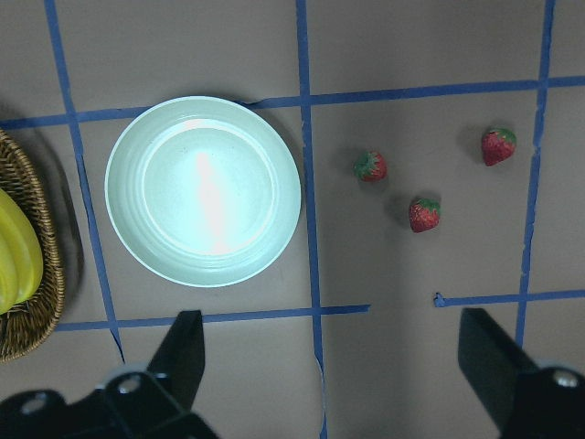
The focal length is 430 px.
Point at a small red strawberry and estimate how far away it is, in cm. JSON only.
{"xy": [498, 144], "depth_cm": 41.8}
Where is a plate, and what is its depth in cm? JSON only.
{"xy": [204, 187], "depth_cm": 44.8}
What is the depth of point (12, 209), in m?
0.424
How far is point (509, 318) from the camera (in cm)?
50.5
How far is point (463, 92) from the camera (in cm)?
42.9
